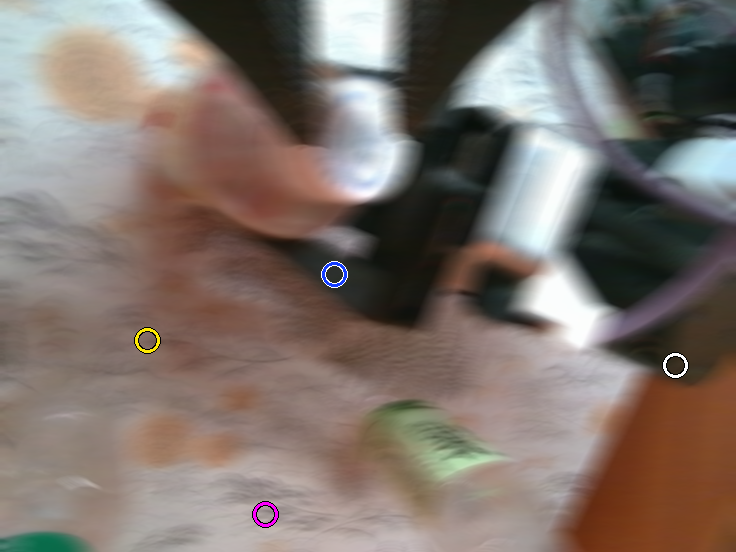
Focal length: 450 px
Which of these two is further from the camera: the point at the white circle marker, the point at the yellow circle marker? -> point at the yellow circle marker
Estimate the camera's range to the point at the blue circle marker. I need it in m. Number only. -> 0.176
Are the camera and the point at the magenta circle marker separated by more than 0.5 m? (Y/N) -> N.
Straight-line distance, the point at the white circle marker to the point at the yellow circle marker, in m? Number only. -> 0.272
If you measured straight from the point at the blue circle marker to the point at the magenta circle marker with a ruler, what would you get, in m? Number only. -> 0.253
